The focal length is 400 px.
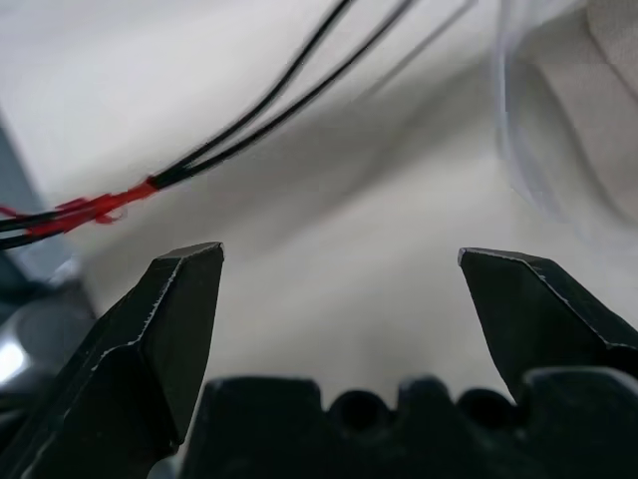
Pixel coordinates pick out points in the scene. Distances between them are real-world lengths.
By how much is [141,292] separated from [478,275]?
0.244ft

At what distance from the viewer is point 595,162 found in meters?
0.210

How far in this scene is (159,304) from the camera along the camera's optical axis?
6.4cm

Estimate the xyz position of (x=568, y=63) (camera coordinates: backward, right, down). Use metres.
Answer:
(-0.234, 0.154, -0.106)

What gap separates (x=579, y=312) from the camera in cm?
6.3

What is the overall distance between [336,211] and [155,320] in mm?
163

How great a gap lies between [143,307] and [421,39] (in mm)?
258

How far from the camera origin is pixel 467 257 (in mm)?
100

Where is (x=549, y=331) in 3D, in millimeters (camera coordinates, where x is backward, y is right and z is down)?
(-68, 41, 16)

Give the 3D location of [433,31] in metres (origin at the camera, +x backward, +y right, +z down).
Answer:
(-0.257, 0.079, -0.136)

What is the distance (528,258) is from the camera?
0.255 ft

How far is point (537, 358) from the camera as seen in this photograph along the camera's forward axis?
0.230 ft

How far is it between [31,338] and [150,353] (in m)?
0.302

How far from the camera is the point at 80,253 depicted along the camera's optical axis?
0.242m

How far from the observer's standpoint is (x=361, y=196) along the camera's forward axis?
22.1cm

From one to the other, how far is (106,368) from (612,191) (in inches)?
9.49

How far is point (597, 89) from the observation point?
225 mm
